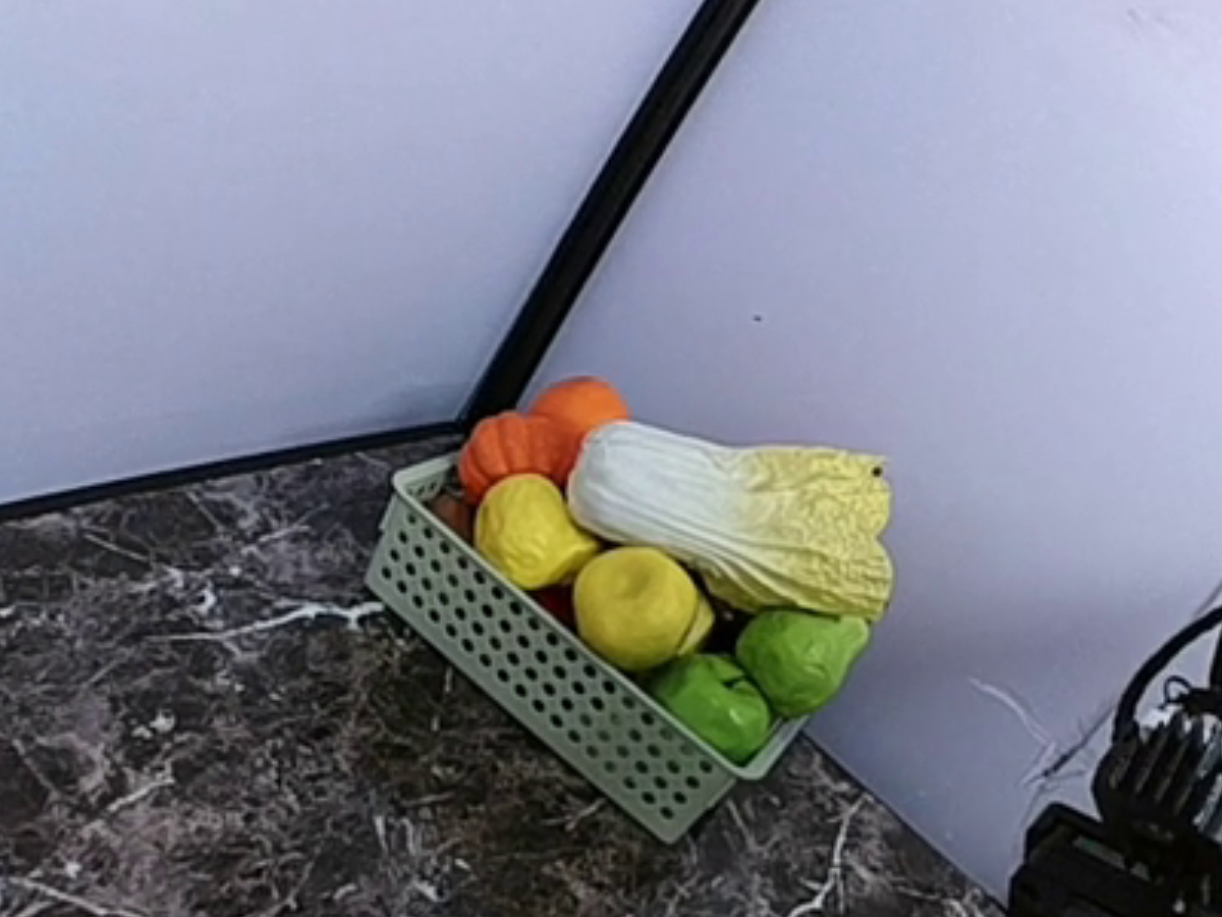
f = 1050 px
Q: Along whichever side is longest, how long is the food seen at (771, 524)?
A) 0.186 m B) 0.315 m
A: A)
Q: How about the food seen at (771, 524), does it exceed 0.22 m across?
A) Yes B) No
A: B)
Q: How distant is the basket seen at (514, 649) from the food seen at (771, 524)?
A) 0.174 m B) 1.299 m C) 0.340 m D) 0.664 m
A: A)
